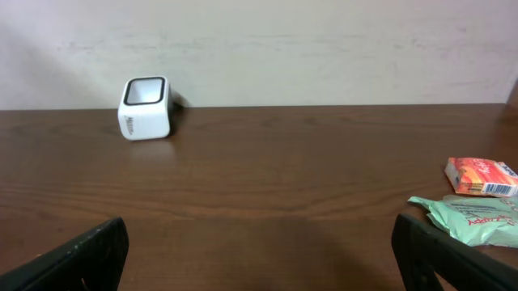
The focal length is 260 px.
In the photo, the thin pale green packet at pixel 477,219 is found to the right of the gripper.
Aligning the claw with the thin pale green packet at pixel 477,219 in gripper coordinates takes 24.9 cm to the right and 12.8 cm down.
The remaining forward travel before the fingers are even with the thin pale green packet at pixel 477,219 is 16.2 cm.
